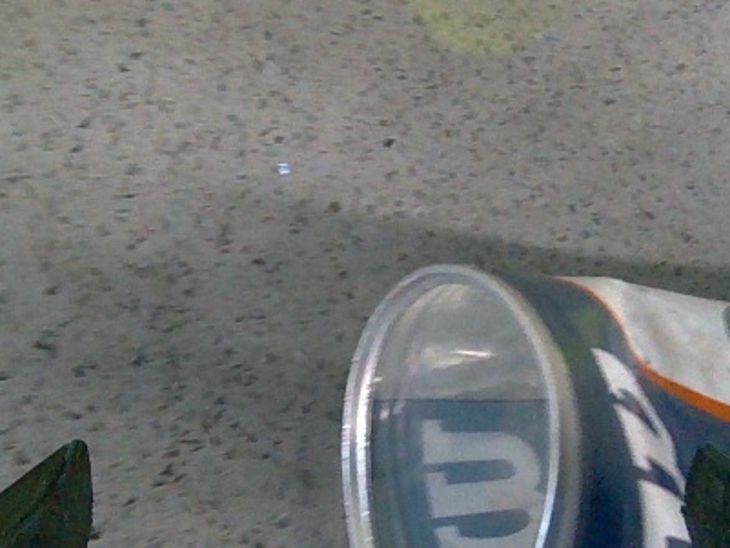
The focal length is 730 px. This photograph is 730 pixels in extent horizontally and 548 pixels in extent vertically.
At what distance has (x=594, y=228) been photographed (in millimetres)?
217

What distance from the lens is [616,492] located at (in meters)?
0.11

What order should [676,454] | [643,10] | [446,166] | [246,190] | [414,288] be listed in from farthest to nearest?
[643,10] → [446,166] → [246,190] → [414,288] → [676,454]

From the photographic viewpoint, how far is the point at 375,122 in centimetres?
20.1

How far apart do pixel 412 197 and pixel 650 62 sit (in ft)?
0.35

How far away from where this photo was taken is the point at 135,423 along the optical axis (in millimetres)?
152

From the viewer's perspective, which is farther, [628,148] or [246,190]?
[628,148]

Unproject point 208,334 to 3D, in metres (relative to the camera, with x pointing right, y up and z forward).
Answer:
(-0.036, -0.014, 0.164)

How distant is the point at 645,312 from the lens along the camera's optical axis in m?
0.17

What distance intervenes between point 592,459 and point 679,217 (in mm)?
144

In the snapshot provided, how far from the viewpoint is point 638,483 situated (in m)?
0.11

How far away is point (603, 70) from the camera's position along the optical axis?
23.9 cm

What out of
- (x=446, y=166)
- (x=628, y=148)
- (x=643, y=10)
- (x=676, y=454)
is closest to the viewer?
(x=676, y=454)

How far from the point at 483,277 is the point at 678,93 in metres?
0.15

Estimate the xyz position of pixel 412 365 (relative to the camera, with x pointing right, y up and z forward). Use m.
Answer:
(0.011, -0.022, 0.176)

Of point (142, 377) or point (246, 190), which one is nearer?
point (142, 377)

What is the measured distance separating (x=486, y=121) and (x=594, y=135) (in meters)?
0.04

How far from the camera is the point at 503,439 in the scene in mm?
180

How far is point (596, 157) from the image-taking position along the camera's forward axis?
226 millimetres

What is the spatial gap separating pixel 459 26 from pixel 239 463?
0.472 feet

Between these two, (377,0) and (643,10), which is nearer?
(377,0)

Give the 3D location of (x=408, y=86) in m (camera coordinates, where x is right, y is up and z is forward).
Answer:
(0.012, 0.052, 0.209)
